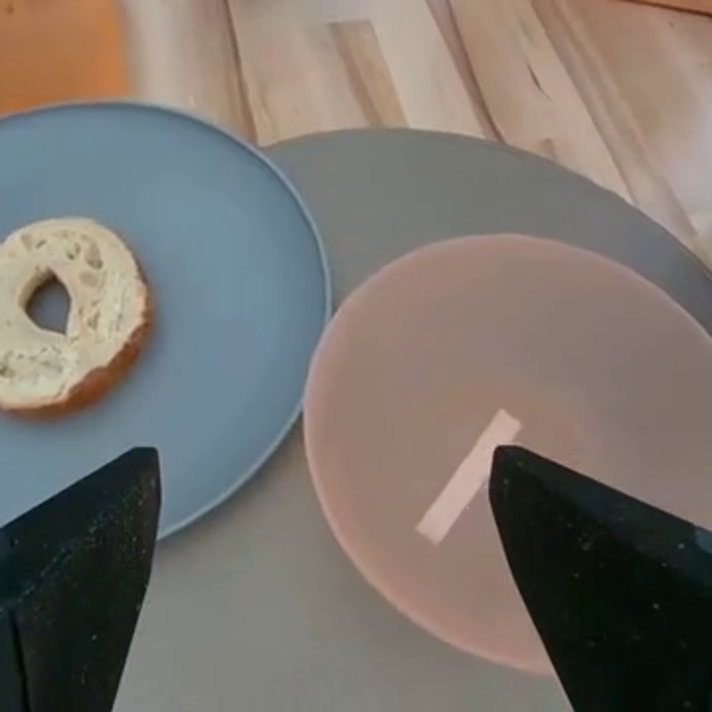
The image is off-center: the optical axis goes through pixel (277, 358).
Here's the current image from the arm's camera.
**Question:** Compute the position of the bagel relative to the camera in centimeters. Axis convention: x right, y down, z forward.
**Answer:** (-10.9, 0.5, 30.1)

